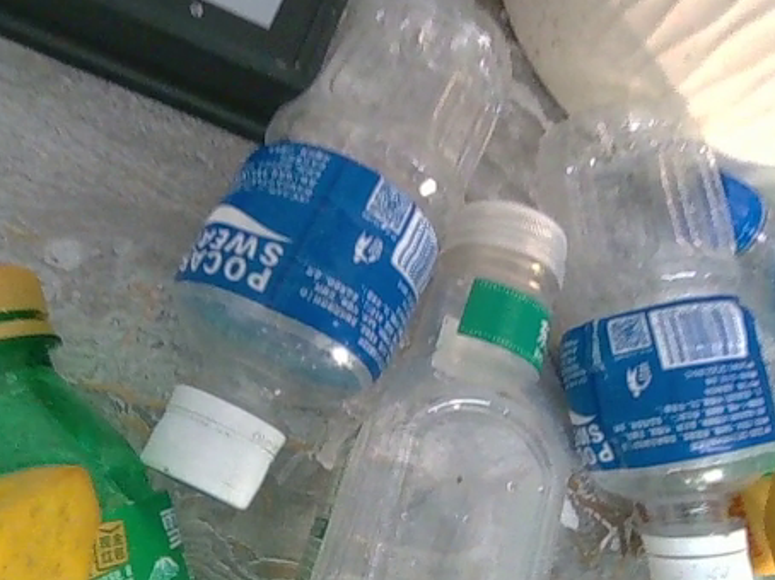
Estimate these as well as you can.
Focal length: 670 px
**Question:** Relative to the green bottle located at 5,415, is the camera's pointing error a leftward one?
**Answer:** no

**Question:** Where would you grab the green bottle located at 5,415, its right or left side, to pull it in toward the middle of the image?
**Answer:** right

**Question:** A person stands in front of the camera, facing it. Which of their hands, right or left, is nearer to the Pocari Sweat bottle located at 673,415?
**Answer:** left

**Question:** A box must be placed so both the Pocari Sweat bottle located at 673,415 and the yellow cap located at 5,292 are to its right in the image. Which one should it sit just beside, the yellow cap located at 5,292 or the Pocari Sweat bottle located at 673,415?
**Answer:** the yellow cap

